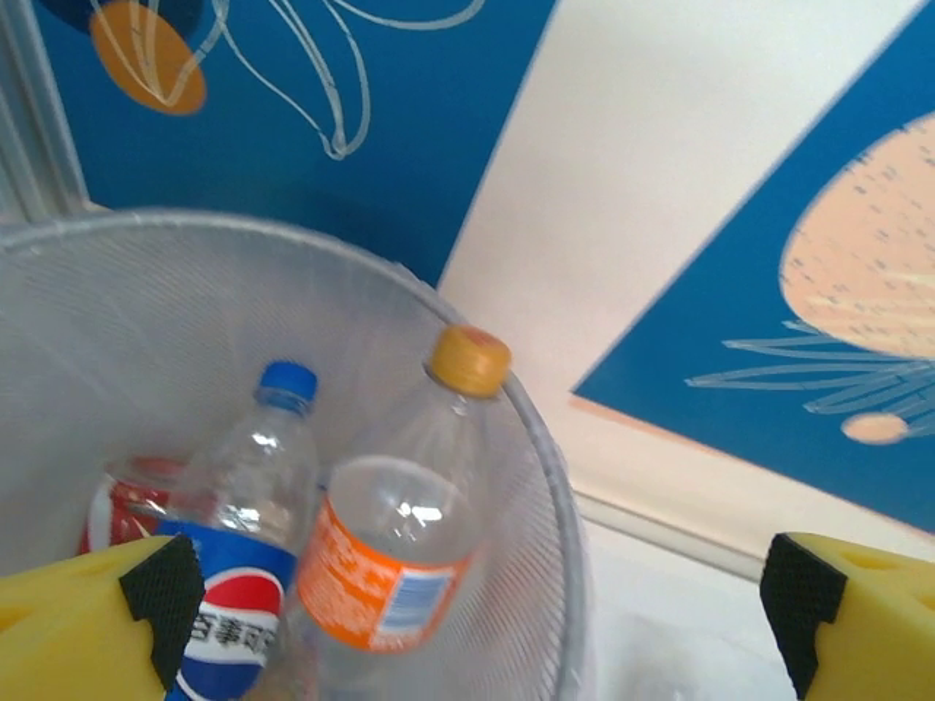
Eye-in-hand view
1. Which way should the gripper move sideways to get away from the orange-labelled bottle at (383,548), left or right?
right
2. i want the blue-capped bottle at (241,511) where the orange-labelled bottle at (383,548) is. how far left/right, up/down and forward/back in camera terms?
right 7.1 centimetres / down 0.3 centimetres / back 3.9 centimetres
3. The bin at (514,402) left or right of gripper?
right
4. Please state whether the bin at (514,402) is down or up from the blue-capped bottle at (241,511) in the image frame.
up
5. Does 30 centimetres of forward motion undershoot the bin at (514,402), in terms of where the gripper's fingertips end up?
no
